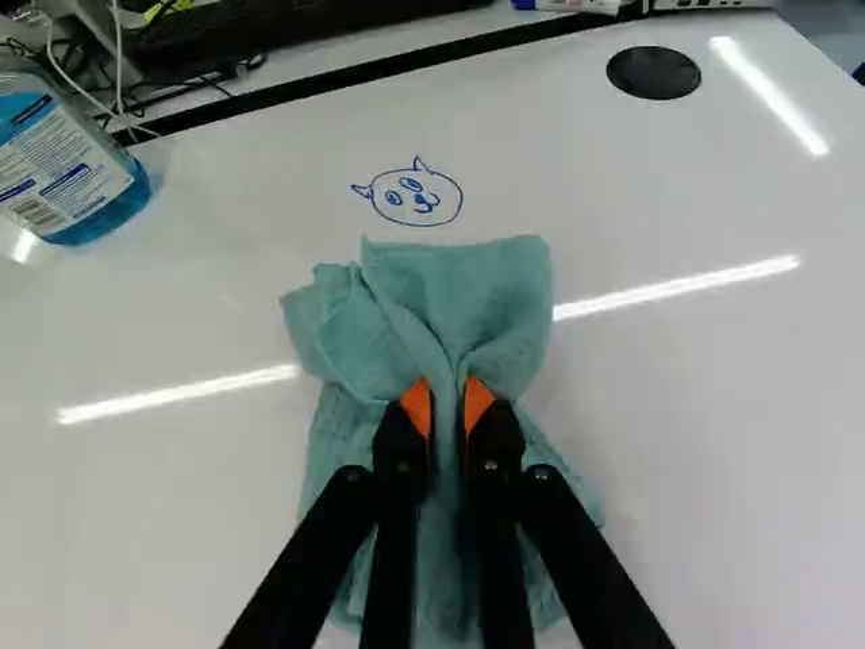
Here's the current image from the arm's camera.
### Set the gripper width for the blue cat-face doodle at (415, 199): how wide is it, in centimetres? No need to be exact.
7

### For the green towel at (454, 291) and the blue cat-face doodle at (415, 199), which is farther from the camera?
blue cat-face doodle

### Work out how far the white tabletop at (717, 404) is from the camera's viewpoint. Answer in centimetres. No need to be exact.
20

